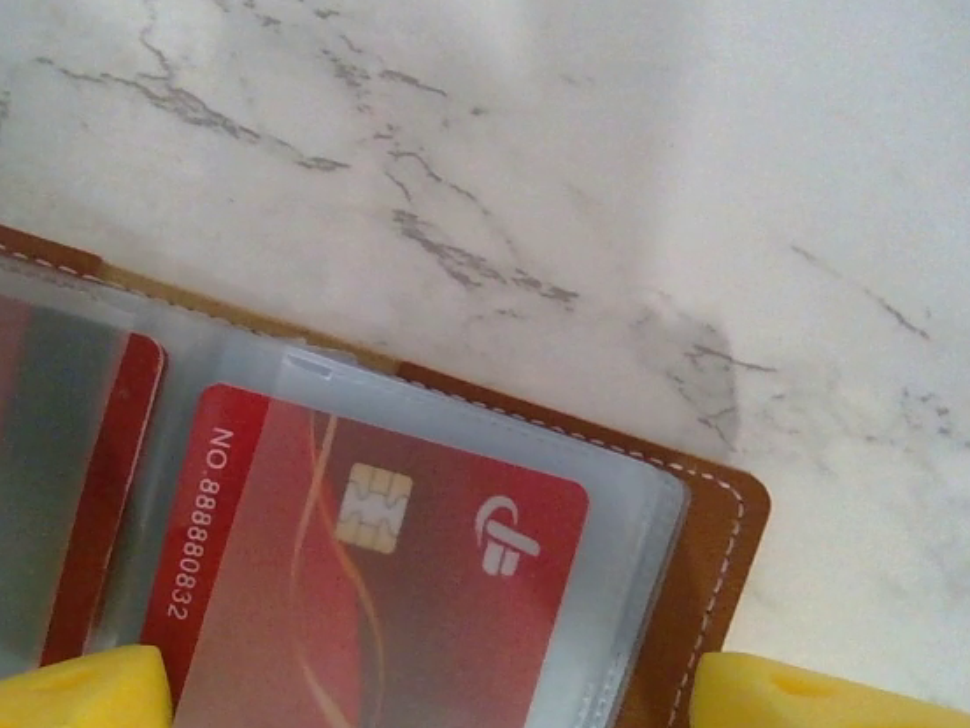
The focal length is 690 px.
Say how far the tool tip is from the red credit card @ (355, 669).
Roughly 1.1 centimetres
